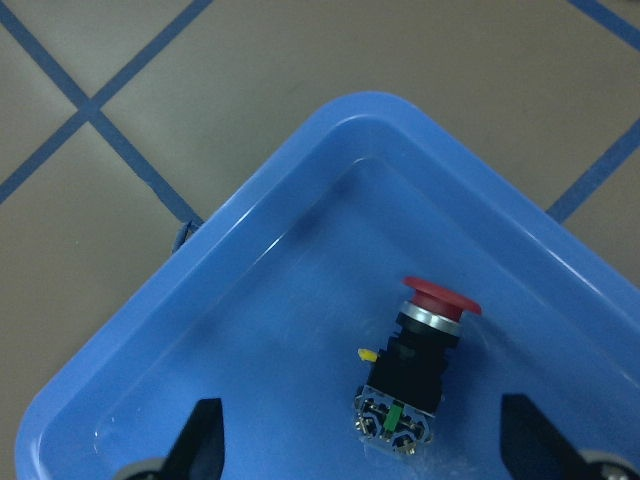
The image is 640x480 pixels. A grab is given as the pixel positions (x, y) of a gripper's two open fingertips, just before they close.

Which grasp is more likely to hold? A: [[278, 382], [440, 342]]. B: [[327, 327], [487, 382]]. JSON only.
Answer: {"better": "B", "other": "finger_hits_object"}

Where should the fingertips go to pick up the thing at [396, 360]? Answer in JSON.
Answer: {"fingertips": [[342, 335], [467, 390]]}

